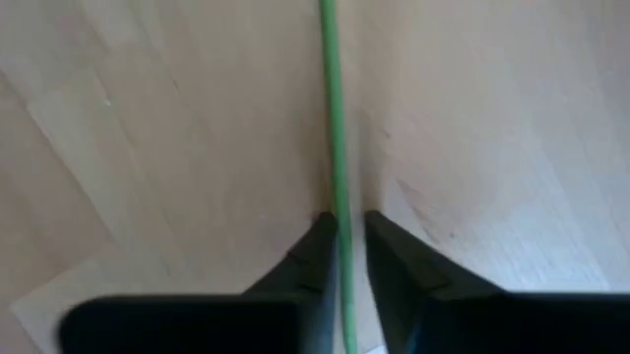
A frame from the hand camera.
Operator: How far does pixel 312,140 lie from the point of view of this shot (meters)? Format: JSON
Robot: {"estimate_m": 0.087}
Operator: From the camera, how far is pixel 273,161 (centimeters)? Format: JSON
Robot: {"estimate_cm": 8.8}
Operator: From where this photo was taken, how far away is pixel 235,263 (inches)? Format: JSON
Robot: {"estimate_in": 3.7}
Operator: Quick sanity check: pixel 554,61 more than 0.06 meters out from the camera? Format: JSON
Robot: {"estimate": true}
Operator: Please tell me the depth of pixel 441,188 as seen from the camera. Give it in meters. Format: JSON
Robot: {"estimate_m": 0.089}
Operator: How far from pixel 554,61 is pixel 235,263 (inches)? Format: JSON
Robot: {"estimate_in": 4.0}
